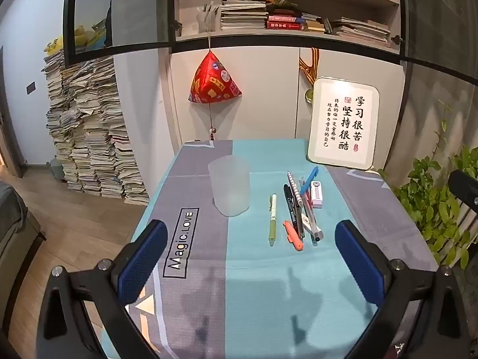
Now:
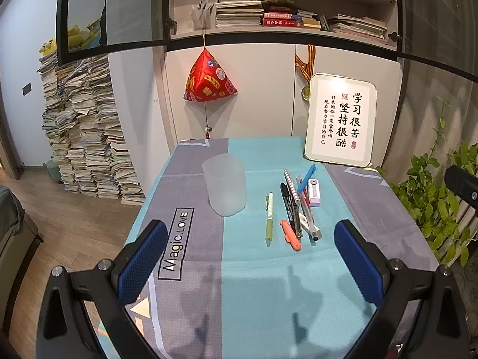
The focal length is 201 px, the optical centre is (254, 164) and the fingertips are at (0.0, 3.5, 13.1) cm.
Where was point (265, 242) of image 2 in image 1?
[269, 241]
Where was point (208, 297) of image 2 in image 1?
[211, 296]
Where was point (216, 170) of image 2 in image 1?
[221, 172]
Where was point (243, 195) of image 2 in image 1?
[247, 196]
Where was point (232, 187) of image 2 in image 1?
[236, 188]
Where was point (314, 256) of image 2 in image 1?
[316, 256]
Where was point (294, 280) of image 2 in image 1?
[294, 281]
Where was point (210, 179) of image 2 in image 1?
[215, 180]
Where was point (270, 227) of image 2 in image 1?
[273, 228]
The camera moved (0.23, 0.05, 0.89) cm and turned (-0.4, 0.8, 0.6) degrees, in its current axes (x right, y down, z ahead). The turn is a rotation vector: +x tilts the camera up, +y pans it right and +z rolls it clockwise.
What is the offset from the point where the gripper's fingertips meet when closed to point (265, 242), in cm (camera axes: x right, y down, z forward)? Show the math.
In image 1: (269, 241)
Lens distortion: small
Corrected for the turn = (269, 241) rotated by (0.4, -0.8, -0.6) degrees = (267, 239)
Parallax in y = 239 - 242 = -3 px, too small to triangulate
Depth by eye ≈ 31.8 cm
Right of the camera ≈ 2.0 cm
Down from the camera ≈ 13.0 cm
Offset = (right, down, depth) - fingertips = (2.0, 13.0, 31.8) - (0.0, 3.5, 13.1) = (2.0, 9.5, 18.7) cm
Would closing now pinch that exact spot? no
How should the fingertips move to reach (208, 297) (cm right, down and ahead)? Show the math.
In image 1: (211, 296)
Lens distortion: too large to triangulate
Depth by eye ≈ 23.0 cm
Right of the camera ≈ -6.4 cm
Down from the camera ≈ 18.6 cm
Offset = (right, down, depth) - fingertips = (-6.4, 18.6, 23.0) - (0.0, 3.5, 13.1) = (-6.4, 15.1, 9.9) cm
Would closing now pinch that exact spot? no
